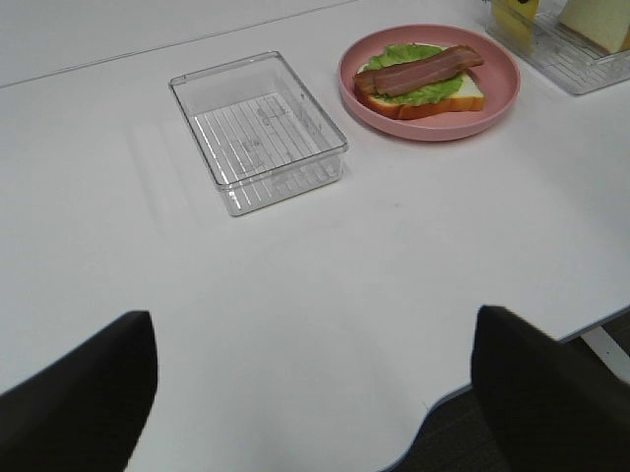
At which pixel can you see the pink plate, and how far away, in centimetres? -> (501, 98), 56 cm
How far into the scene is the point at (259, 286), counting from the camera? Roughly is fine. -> roughly 42 cm
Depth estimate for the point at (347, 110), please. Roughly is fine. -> roughly 58 cm
